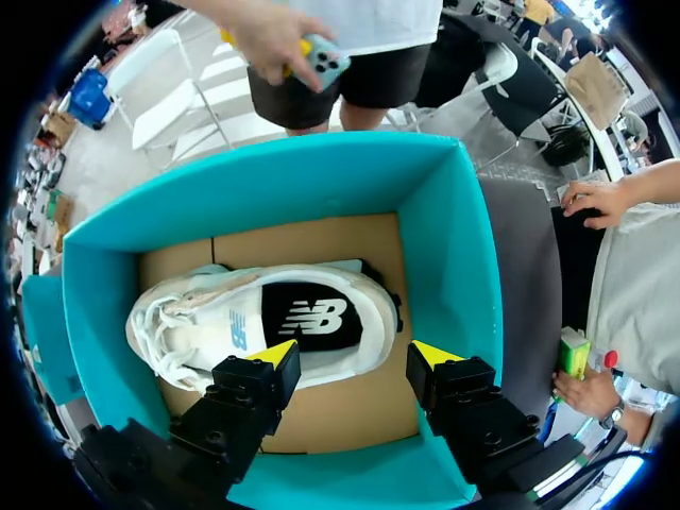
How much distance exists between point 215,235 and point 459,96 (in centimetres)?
93.1

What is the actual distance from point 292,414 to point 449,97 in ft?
3.349

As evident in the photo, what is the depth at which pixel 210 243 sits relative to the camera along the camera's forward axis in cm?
21.5

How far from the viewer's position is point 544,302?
0.267 m

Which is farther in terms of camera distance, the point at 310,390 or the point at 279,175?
the point at 310,390

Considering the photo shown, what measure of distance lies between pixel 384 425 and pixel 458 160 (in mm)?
283

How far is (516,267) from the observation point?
0.265m

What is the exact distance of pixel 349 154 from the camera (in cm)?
11.6

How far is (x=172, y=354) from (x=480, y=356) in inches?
8.63

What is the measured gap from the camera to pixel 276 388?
7.6 cm

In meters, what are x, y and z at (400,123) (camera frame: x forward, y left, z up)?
(1.105, -0.263, 0.799)

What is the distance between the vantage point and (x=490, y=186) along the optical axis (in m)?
0.272

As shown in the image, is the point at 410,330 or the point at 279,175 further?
the point at 410,330

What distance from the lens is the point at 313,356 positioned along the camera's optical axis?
0.163 meters

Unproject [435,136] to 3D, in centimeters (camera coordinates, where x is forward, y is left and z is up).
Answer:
(11.0, -4.7, 7.3)

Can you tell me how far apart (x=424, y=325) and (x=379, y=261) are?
0.081 meters

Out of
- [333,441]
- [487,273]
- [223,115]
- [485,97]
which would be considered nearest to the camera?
[487,273]

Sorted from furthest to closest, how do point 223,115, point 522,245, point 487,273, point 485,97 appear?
1. point 223,115
2. point 485,97
3. point 522,245
4. point 487,273

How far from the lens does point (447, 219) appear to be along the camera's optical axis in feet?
0.461

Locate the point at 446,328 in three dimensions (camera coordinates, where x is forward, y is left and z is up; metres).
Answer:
(0.159, -0.072, -0.053)

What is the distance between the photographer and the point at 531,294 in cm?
26.5

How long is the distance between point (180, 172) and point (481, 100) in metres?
2.052

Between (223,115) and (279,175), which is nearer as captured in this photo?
(279,175)
